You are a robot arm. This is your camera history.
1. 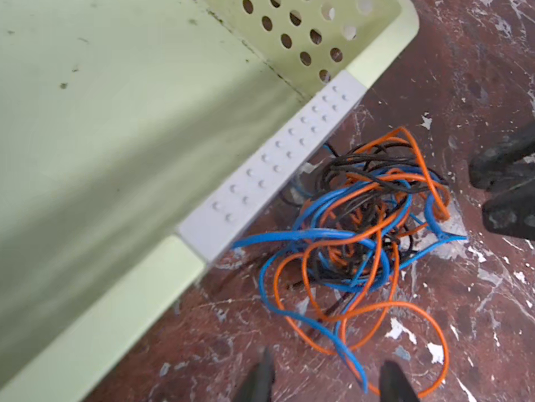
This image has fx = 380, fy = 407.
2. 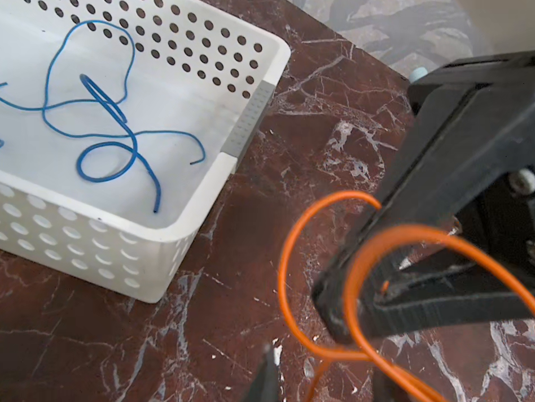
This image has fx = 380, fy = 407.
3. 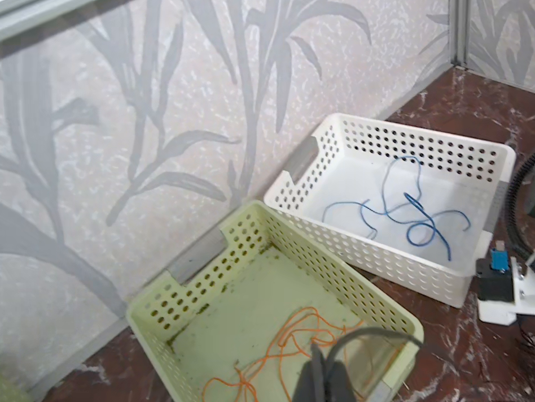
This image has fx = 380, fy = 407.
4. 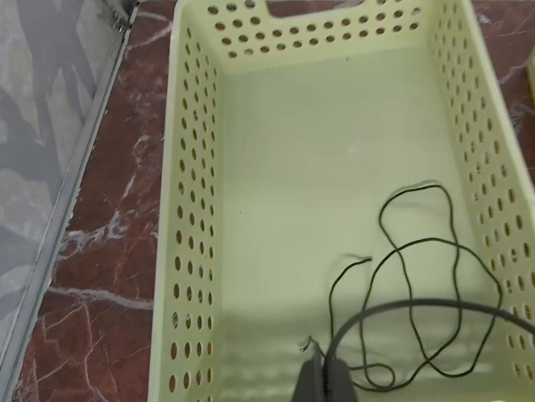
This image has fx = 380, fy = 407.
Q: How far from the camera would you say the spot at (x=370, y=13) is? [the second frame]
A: About 56.4 centimeters.
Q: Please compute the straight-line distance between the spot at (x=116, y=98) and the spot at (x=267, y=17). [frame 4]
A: About 16.6 centimeters.
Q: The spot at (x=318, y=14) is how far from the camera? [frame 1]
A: About 19.0 centimeters.
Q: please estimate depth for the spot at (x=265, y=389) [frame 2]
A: About 8.5 centimeters.
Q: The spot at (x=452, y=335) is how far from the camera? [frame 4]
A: About 25.4 centimeters.
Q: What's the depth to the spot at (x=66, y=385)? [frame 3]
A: About 56.9 centimeters.
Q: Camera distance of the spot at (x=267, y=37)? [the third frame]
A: About 55.5 centimeters.
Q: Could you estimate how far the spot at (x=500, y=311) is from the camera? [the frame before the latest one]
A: About 31.3 centimeters.
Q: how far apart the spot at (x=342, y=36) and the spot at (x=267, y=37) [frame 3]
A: About 15.1 centimeters.
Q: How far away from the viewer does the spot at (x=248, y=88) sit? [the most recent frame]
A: About 34.6 centimeters.
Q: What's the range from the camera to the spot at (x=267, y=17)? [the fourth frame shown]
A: About 30.0 centimeters.
